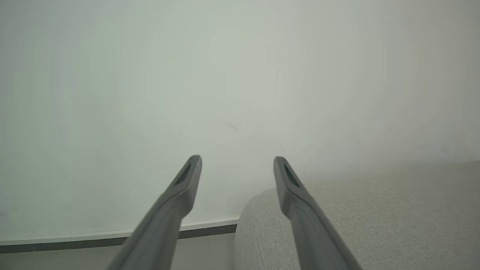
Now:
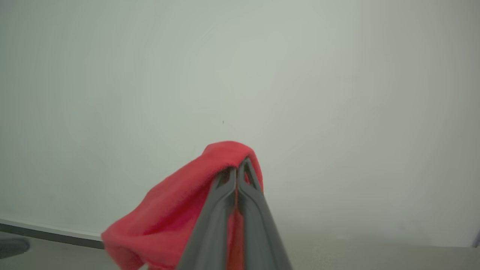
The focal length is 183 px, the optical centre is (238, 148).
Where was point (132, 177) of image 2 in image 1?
[132, 157]
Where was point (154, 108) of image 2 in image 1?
[131, 69]
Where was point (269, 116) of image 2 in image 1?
[271, 48]
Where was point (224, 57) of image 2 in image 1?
out of view
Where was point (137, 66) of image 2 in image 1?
[95, 20]
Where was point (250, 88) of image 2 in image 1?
[241, 16]
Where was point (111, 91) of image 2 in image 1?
[75, 61]
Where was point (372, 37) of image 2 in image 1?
out of view
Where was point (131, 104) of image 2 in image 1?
[103, 71]
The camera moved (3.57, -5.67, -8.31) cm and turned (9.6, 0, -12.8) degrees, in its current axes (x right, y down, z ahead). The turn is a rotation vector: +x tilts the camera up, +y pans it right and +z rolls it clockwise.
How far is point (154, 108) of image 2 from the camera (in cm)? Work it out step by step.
In image 1: (131, 69)
Lens distortion: small
With the camera's turn undone = (131, 69) rotated by (-9.6, 0, 12.8) degrees = (153, 83)
Disparity in y = 83 − 108 = -25 px
Pixels from centre = 83 − 148 = -65 px
Depth = (focal length × move down − pixels from centre × move ahead) ÷ disparity = (183 × (-5.67) − (-65) × (-8.31)) ÷ (-25) = (-1037.61 − 540.15) ÷ (-25) = -1577.76 ÷ (-25) = 63.1 cm
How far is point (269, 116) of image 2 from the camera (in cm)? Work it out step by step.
In image 1: (271, 48)
Lens distortion: small
With the camera's turn undone = (271, 48) rotated by (-9.6, 0, 12.8) degrees = (285, 93)
Disparity in y = 93 − 116 = -23 px
Pixels from centre = 93 − 148 = -55 px
Depth = (focal length × move down − pixels from centre × move ahead) ÷ disparity = (183 × (-5.67) − (-55) × (-8.31)) ÷ (-23) = (-1037.61 − 457.05) ÷ (-23) = -1494.66 ÷ (-23) = 65.0 cm
